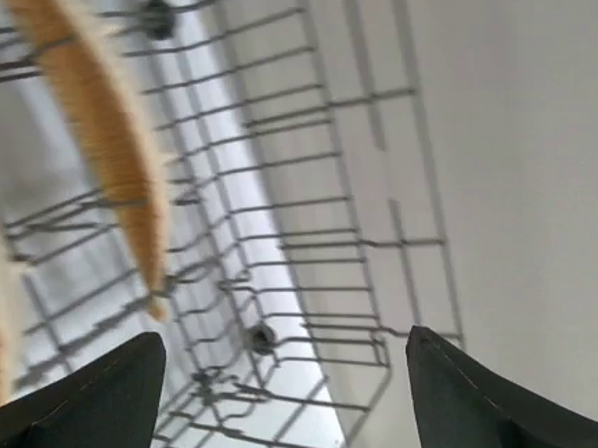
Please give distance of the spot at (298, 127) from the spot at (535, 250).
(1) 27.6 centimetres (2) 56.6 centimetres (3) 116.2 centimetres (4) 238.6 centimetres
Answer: 1
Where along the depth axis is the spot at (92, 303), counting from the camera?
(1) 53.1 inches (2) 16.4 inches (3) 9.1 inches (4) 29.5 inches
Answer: 2
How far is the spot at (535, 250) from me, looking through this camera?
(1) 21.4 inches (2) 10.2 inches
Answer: 1
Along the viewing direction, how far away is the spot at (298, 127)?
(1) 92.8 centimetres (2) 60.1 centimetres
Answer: 2
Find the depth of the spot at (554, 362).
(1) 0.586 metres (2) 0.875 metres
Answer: 1
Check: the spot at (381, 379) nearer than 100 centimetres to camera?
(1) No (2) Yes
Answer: 2
